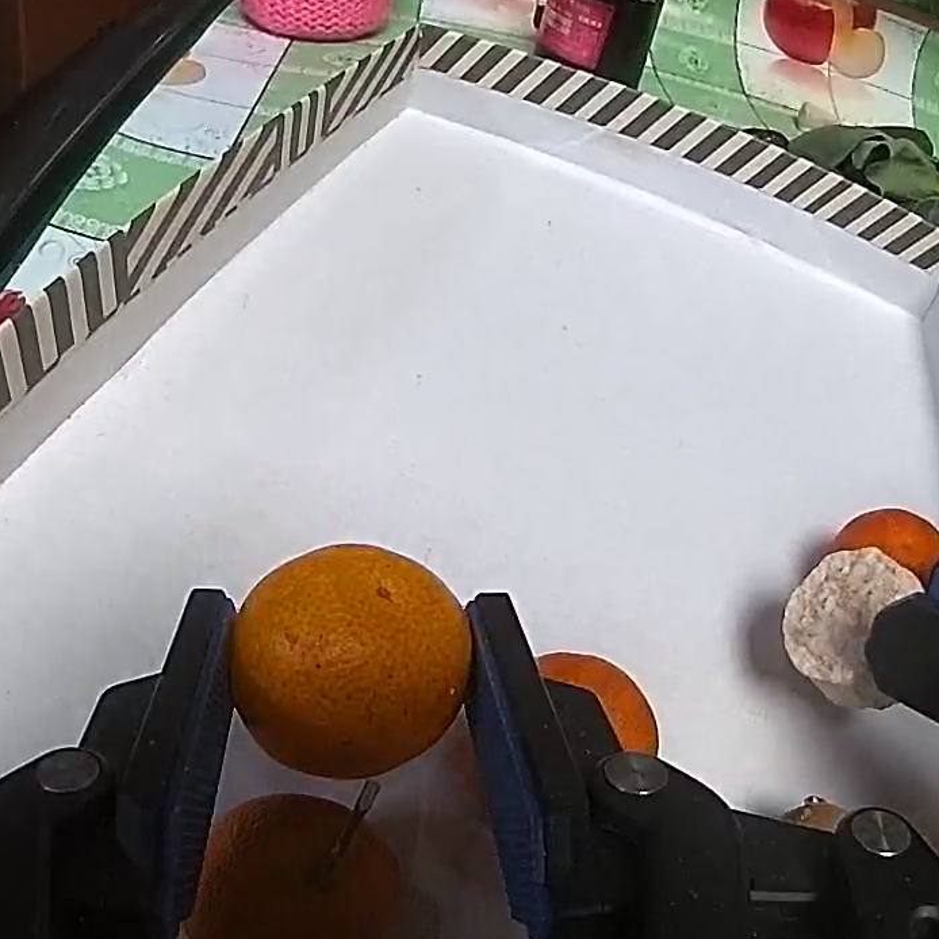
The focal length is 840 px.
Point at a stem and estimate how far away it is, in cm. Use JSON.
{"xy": [355, 816], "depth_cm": 10.9}
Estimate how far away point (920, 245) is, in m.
0.249
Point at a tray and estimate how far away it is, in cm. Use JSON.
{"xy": [491, 348], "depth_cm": 21.7}
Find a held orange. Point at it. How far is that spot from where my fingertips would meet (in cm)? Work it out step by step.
Where the fingertips would meet: pixel (345, 638), depth ≈ 13.1 cm
Held orange: pixel (352, 656), depth ≈ 10.0 cm
Forward = object depth − fingertip depth = 10.0 − 13.1 = -3.1 cm
Right of the fingertips ≈ 0.1 cm
Down from the fingertips ≈ -0.6 cm
Total distance = √(forward² + right² + down²) = √((-3.1)² + 0.1² + (-0.6)²) = 3.2 cm
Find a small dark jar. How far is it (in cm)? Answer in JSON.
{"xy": [593, 4], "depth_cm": 35.0}
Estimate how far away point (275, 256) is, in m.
0.233
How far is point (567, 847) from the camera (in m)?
0.071
